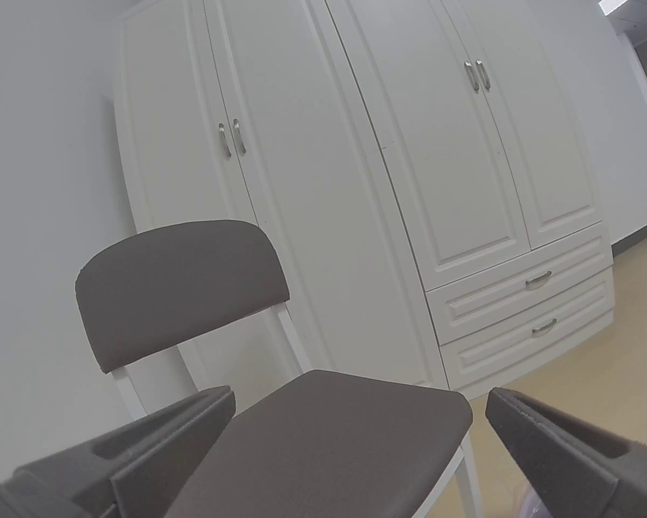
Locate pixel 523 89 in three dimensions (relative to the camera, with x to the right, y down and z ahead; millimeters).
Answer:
(669, -586, 708)

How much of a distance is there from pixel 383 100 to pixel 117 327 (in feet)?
2.763

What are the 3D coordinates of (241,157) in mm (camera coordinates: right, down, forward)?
(-244, -292, 777)

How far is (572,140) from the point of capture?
2.338 feet

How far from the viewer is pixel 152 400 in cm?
87.3

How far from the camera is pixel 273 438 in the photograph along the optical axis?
371 millimetres

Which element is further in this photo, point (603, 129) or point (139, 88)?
point (603, 129)

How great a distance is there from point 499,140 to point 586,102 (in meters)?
1.361

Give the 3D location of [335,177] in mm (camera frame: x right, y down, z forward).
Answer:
(31, -230, 772)

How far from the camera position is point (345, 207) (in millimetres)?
779

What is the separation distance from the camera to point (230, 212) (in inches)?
31.20

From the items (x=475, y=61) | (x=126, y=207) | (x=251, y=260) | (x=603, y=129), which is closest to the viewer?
(x=251, y=260)

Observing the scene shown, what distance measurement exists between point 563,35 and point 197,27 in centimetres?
218.5

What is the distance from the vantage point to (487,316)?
2.576ft

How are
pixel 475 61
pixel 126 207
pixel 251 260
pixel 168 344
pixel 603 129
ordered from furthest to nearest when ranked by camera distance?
1. pixel 603 129
2. pixel 126 207
3. pixel 475 61
4. pixel 251 260
5. pixel 168 344

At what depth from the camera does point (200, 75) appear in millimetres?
756

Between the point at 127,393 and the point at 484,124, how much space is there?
110.6cm

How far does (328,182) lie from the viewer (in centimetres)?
77.4

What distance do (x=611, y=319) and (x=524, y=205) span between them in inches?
26.72

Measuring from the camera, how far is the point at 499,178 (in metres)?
0.748

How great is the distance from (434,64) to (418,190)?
1.383 ft
